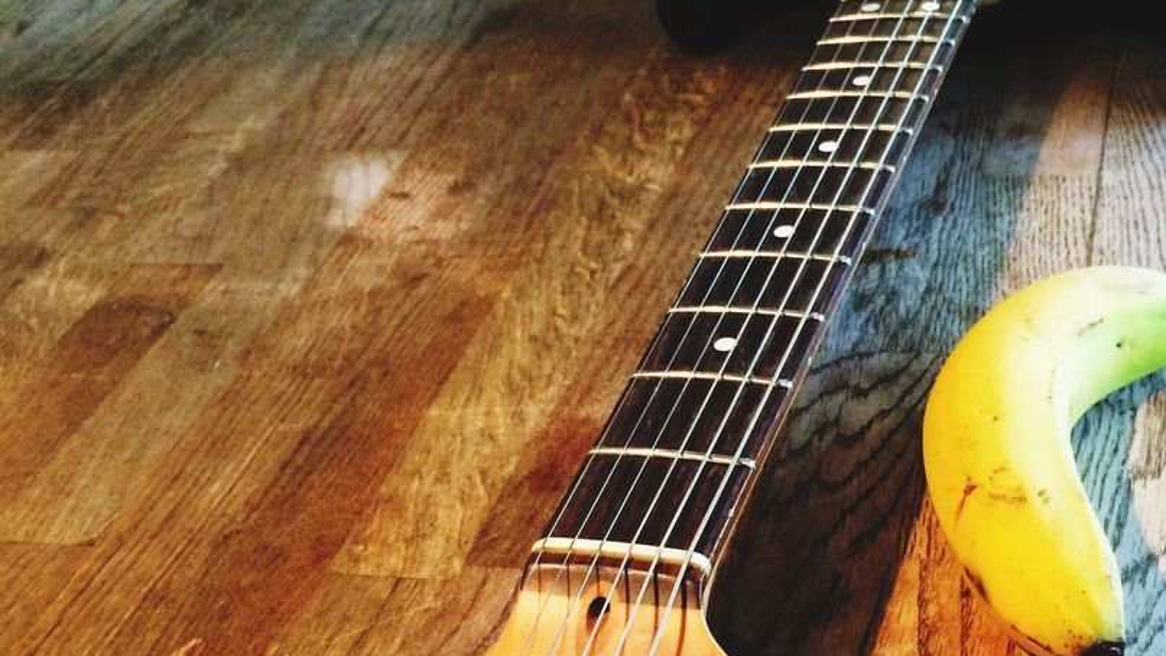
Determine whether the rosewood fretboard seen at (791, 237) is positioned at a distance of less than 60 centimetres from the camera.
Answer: No.
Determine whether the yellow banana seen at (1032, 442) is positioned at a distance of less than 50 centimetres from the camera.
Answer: No.
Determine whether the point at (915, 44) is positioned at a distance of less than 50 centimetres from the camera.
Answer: No.
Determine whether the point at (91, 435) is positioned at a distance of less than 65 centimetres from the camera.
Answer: No.
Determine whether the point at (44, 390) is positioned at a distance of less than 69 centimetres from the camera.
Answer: No.
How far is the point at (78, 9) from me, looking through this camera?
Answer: The depth is 114.2 centimetres.
